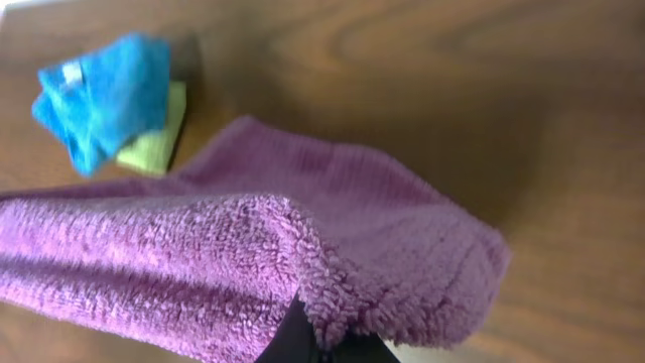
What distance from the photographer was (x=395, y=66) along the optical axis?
0.297 meters

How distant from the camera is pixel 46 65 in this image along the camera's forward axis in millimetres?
581

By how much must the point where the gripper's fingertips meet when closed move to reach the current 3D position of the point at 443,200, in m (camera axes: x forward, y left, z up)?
(0.166, -0.100, 0.019)

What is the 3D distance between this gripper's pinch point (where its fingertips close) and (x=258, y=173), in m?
0.237

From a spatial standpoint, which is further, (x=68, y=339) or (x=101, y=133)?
(x=68, y=339)

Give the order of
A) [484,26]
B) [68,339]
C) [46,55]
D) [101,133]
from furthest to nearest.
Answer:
[46,55]
[68,339]
[101,133]
[484,26]

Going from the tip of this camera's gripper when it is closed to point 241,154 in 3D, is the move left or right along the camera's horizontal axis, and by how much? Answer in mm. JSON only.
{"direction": "left", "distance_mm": 80}

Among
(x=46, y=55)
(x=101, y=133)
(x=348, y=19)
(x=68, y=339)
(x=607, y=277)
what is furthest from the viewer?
(x=46, y=55)

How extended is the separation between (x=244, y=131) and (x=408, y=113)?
17.1cm

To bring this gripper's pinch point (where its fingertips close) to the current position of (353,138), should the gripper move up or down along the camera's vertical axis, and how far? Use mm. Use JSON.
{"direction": "up", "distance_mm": 73}

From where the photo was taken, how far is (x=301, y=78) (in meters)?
0.340

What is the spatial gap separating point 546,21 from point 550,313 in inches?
8.51

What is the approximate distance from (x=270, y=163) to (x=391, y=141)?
11.8 centimetres

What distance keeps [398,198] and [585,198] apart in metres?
0.127

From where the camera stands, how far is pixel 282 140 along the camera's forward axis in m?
0.332

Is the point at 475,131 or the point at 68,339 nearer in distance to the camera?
the point at 475,131

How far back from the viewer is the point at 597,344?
0.692 ft

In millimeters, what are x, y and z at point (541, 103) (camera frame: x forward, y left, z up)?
(244, -167, 58)

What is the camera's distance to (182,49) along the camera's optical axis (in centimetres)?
42.7

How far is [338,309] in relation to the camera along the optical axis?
71 millimetres

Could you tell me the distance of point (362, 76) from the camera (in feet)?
1.019

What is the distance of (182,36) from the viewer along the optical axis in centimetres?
43.1

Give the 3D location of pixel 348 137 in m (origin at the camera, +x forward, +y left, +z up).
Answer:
(0.308, -0.027, 0.040)

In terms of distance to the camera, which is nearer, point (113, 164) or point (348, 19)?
point (348, 19)

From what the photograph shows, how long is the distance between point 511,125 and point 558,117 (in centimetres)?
3.1

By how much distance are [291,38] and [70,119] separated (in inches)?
11.18

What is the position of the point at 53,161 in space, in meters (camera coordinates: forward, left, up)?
(0.525, 0.431, 0.029)
